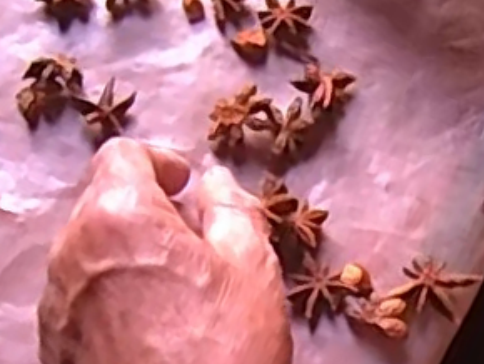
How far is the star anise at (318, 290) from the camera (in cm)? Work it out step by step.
Edges: (347, 265), (297, 315)
Real size ≈ 2.8 cm
Size in pixels = √((347 - 297)² + (315 - 265)²) = 71 px
Focal length ≈ 960 px
Distance = focal length × real size / size in pixels = 960 × 2.8 / 71 = 37.9 cm
